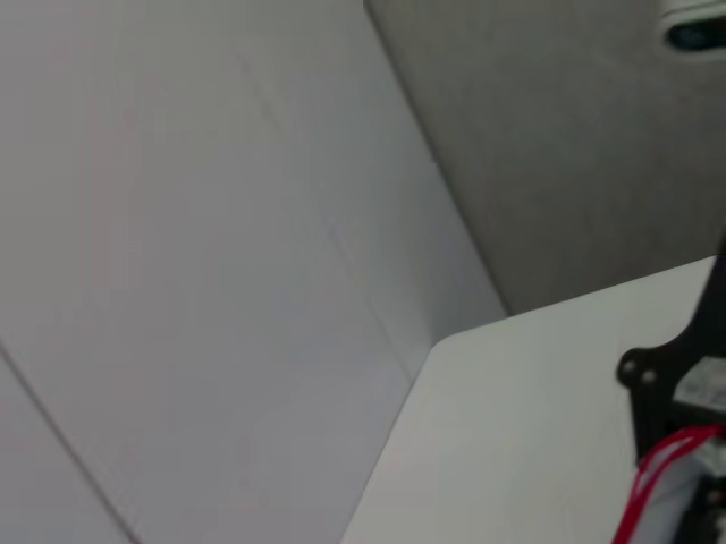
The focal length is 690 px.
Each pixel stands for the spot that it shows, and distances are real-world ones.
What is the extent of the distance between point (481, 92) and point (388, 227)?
0.812ft

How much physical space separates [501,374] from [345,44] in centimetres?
42.7

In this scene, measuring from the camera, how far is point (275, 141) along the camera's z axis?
0.66 metres

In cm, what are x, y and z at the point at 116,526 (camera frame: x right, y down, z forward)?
(-14.2, 14.9, 41.4)

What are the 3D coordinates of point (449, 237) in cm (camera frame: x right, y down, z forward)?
(13.0, -5.2, 94.8)

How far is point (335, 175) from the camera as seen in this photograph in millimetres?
735

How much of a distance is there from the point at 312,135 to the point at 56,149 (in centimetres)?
31.8

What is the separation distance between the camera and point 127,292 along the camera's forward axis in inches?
18.32

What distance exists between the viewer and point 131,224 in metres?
0.48

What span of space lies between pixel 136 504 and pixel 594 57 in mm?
721

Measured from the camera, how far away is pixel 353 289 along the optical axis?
711 mm

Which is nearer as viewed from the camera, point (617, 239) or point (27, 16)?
point (27, 16)

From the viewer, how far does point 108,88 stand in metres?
0.49

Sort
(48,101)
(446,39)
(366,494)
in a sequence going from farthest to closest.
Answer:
(446,39), (366,494), (48,101)

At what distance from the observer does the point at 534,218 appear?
96.8 centimetres

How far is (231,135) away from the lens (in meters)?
0.60

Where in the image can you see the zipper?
(652, 483)
